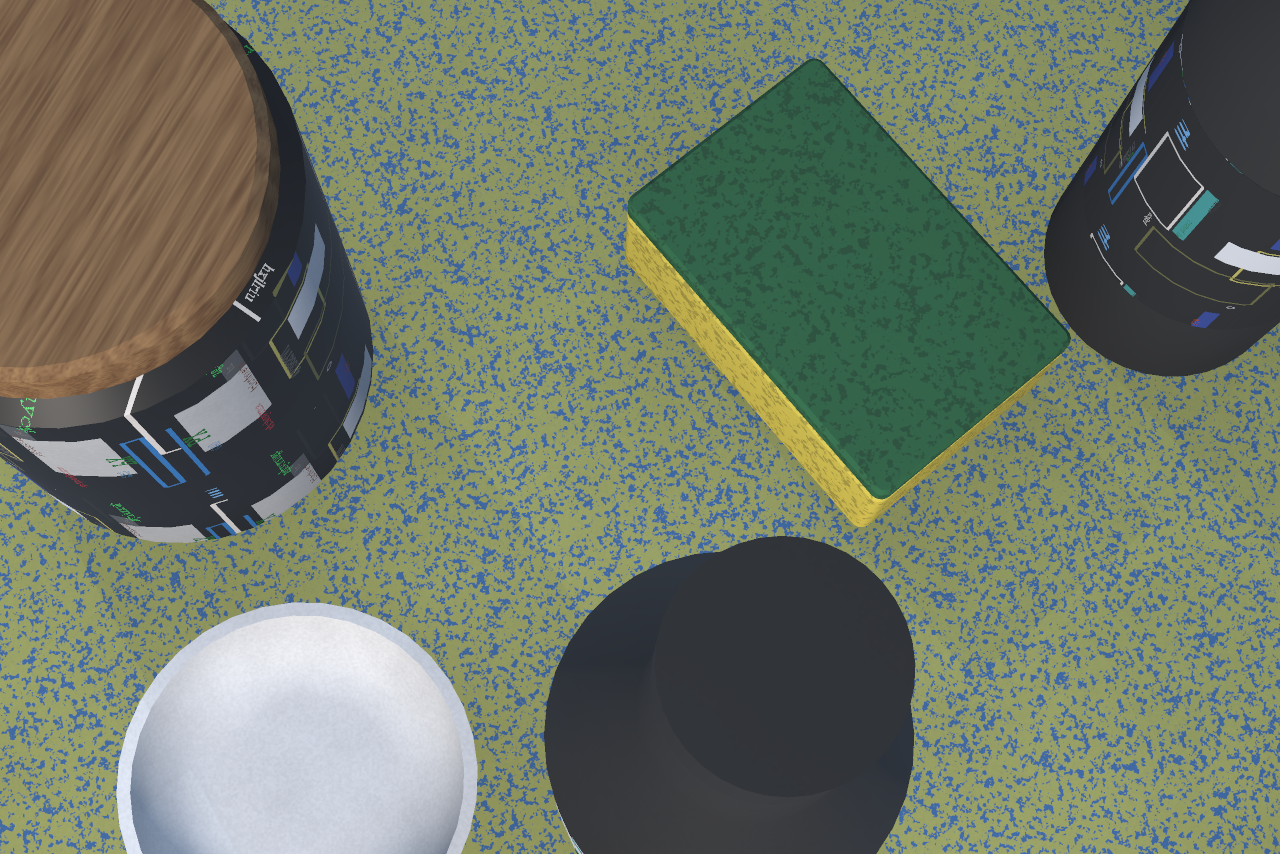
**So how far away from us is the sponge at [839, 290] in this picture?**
43.3 centimetres

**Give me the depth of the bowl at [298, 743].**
44.1 centimetres

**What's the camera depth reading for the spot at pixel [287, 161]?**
35.1 centimetres

